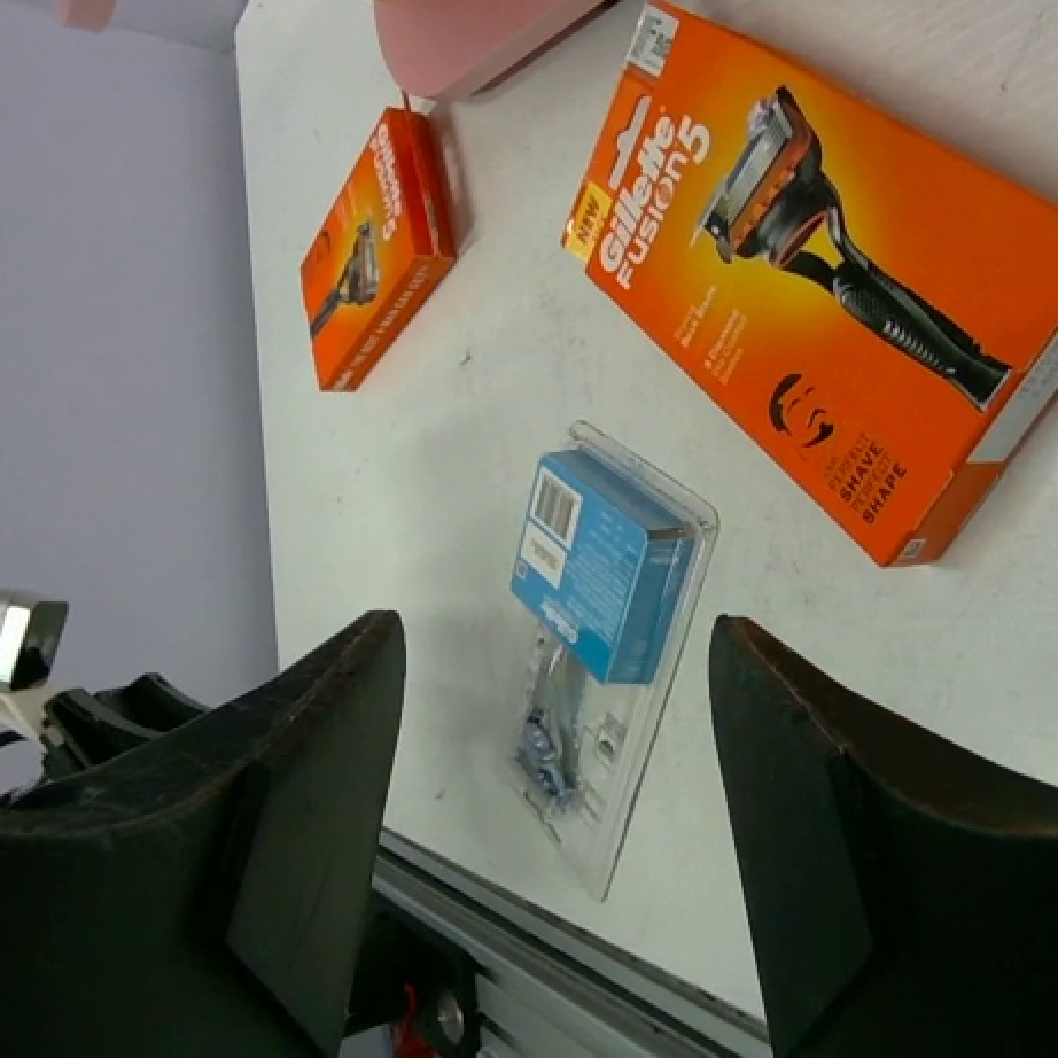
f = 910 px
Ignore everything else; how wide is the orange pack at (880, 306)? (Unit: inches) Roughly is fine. Approx. 4 in.
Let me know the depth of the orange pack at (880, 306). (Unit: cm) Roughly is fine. Approx. 24 cm.
